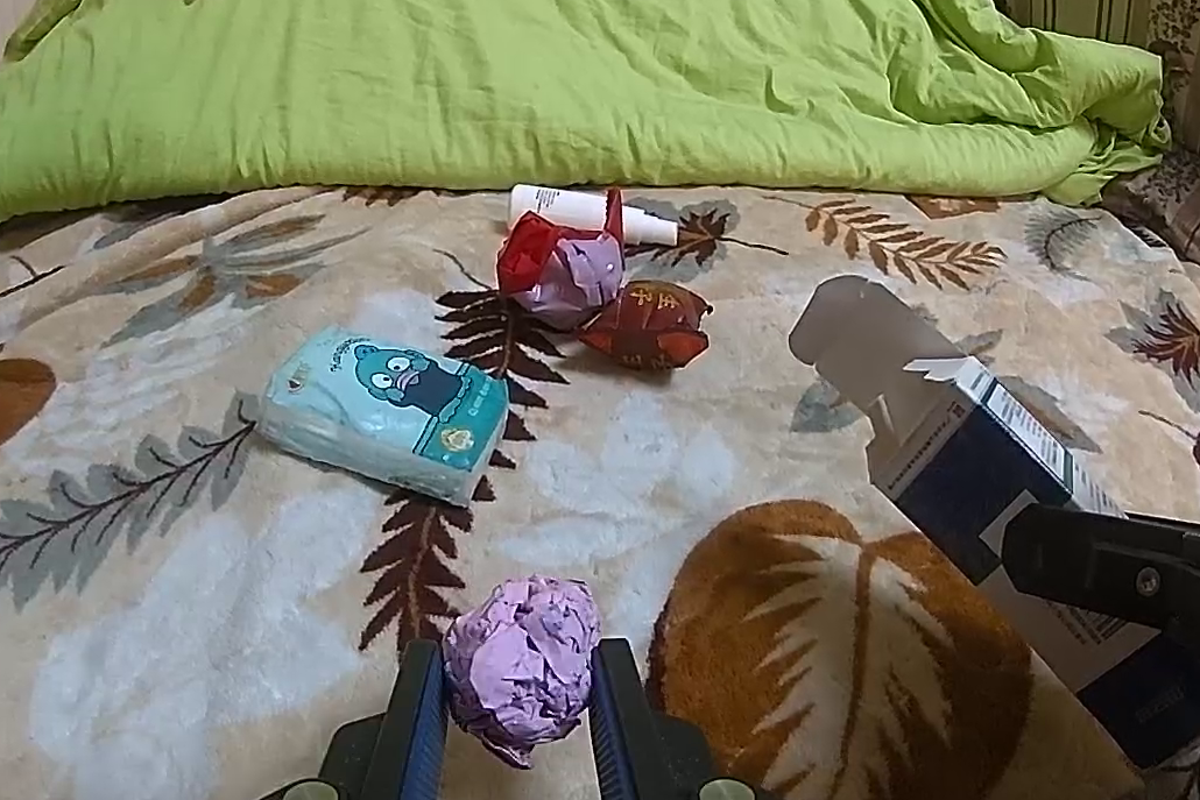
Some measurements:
(1) Pulling the tissue pack to centre it in the picture: is the leading edge its left or right side?
Solution: right
(2) For an observer way out past the tissue pack and the crumpled purple paper ball, facing the camera, which would be the foreground object, the tissue pack or the crumpled purple paper ball?
Solution: the tissue pack
(3) Should the photographer's focus distance for the tissue pack be set nearer or farther compared with that for the crumpled purple paper ball?
Solution: farther
